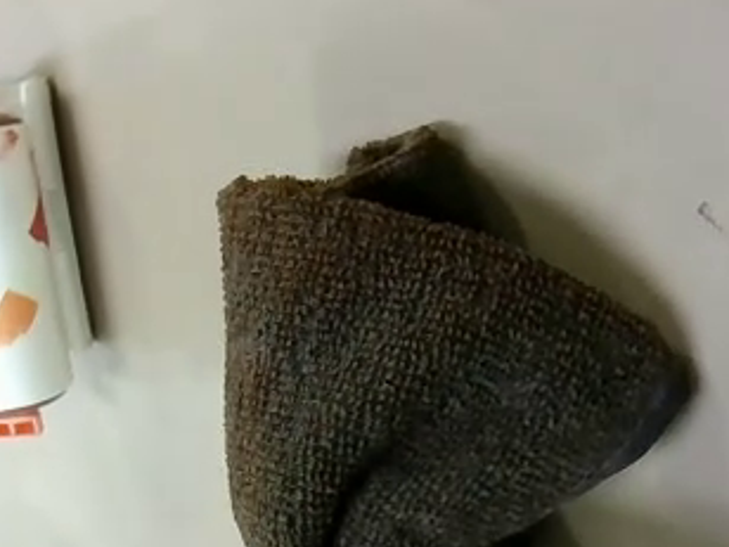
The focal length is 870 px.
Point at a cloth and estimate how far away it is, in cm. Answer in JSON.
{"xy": [434, 389], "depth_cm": 12.6}
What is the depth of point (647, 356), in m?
0.124
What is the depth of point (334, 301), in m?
0.130
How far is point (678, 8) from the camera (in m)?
0.115
